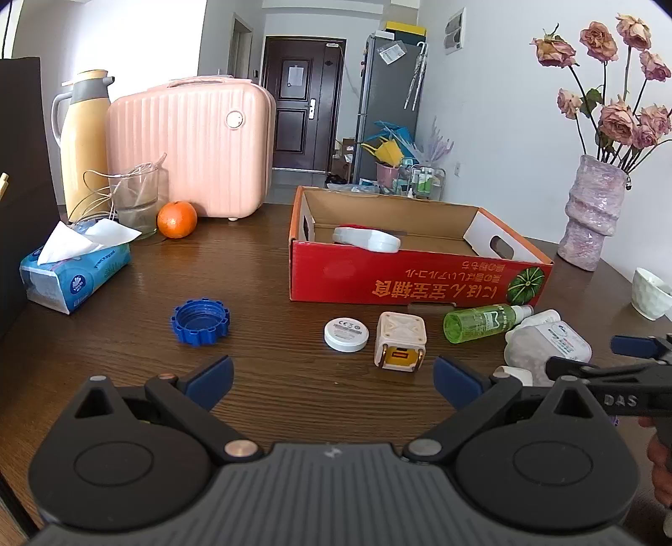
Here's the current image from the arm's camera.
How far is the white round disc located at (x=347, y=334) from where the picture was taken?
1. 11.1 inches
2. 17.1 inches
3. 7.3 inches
1. 11.1 inches
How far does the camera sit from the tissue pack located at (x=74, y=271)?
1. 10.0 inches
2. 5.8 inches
1. 10.0 inches
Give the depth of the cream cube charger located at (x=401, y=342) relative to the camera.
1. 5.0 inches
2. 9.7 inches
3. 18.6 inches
2. 9.7 inches
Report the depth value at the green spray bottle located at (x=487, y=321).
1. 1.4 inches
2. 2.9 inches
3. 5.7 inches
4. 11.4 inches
4. 11.4 inches
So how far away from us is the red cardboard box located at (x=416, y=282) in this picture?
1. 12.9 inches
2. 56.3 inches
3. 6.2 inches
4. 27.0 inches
1. 12.9 inches
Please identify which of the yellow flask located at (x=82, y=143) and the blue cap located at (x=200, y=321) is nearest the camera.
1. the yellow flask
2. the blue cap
2. the blue cap
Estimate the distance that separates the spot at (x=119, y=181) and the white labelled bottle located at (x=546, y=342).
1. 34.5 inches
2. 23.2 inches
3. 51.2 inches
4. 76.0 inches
2. 23.2 inches
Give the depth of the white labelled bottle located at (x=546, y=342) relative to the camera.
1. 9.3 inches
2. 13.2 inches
1. 9.3 inches
